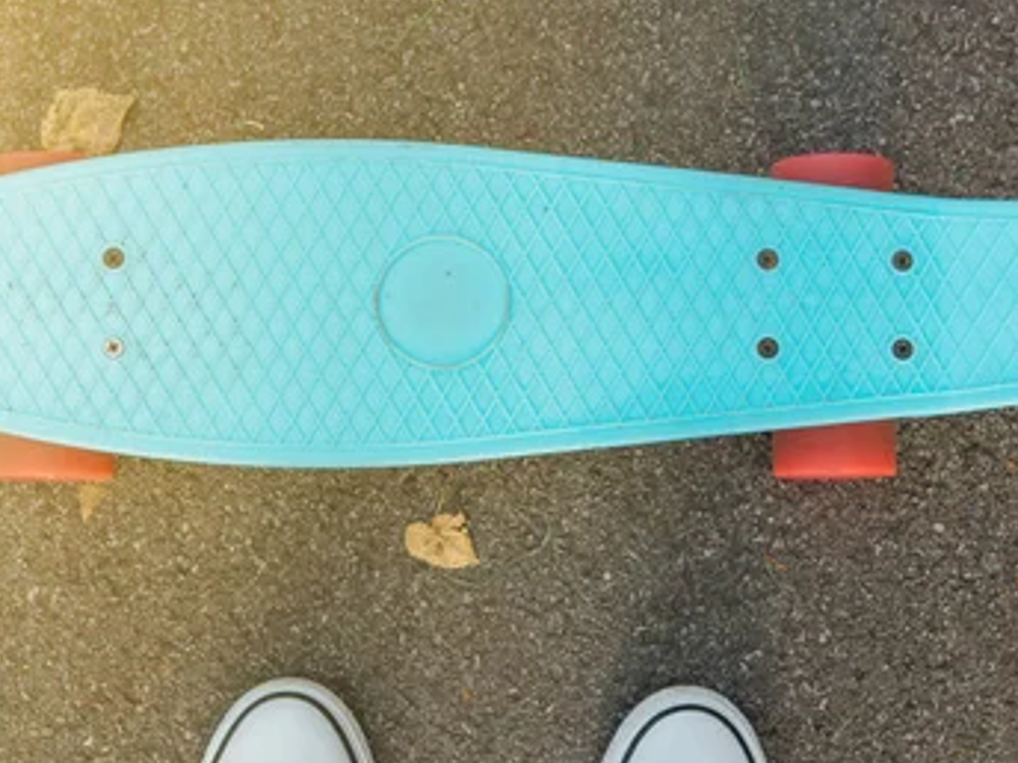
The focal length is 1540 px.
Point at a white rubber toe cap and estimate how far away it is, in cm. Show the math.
Location: (282, 743)
Opposite edges: (226, 737), (347, 746)
Apparent size = √((347 − 226)² + (746 − 737)²) = 121 px
Physical size ≈ 6.1 cm
Distance from the camera = focal length × physical size / apparent size = 1540 × 6.1 / 121 = 77.6 cm
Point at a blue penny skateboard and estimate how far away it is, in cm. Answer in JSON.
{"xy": [457, 303], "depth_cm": 68.4}
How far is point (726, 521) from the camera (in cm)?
77.1
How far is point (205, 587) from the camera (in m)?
0.777
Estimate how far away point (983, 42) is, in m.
0.760
